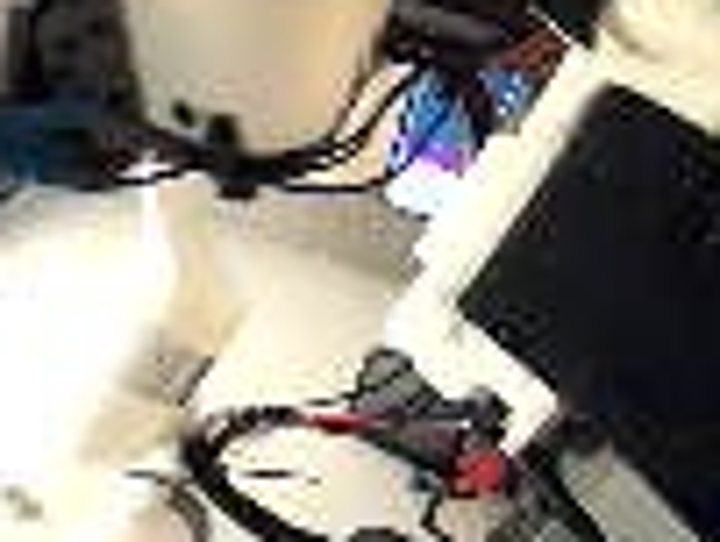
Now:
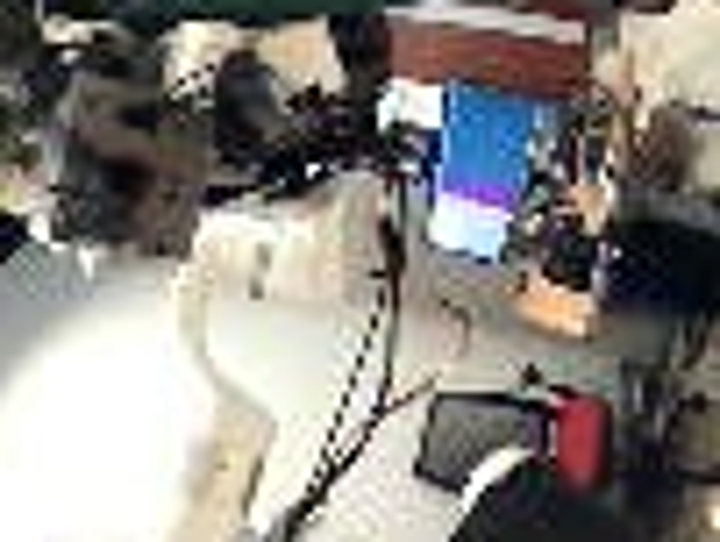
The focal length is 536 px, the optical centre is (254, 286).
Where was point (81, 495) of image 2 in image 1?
[16, 413]
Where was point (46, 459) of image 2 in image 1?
out of view
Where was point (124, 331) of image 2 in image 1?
[77, 255]
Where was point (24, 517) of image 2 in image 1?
out of view
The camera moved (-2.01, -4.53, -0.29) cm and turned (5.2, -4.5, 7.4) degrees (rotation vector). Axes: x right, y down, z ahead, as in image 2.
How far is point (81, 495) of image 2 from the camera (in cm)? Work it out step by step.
In image 1: (16, 413)
Lens distortion: too large to triangulate
Estimated depth ~ 217.7 cm
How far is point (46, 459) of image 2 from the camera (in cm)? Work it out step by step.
In image 1: out of view, so can't triangulate
Estimated depth ~ 232.0 cm
